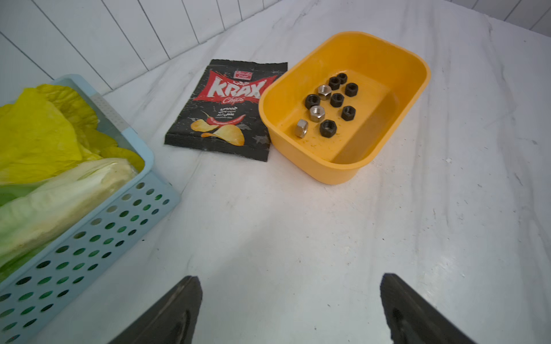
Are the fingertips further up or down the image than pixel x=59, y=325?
Up.

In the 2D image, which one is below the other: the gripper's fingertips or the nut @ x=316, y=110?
The gripper's fingertips.

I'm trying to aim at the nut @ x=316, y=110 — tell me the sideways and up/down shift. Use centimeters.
Right: 5.5 centimetres, then up: 3.1 centimetres.

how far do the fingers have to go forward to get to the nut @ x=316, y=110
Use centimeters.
25.5 centimetres.

